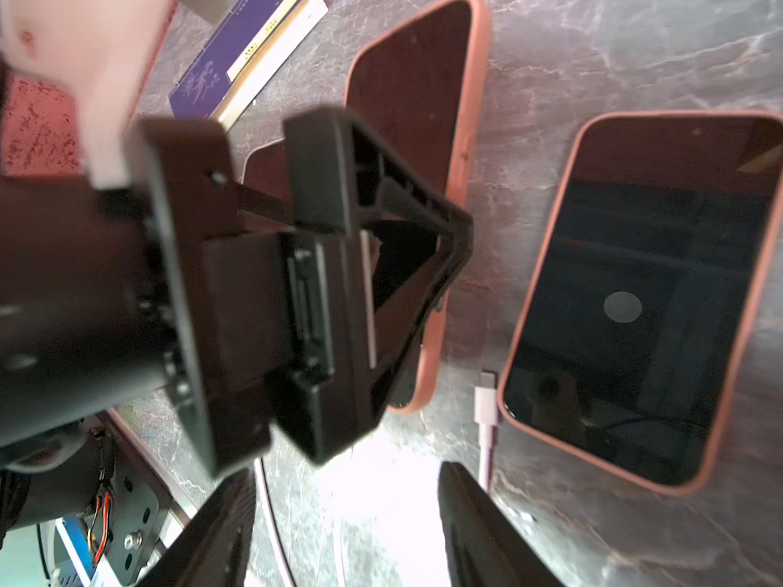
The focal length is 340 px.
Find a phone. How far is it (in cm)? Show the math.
Pixel: (635, 320)
Opposite edges: (595, 464), (693, 111)
Size in the image = sqrt((693 - 595)^2 + (464 - 111)^2) = 366 px
Real size ≈ 15.3 cm
Distance = focal length * real size / size in the image = 340 * 15.3 / 366 = 14.2 cm
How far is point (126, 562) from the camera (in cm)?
26.6
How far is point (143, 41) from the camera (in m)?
0.076
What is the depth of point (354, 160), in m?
0.074
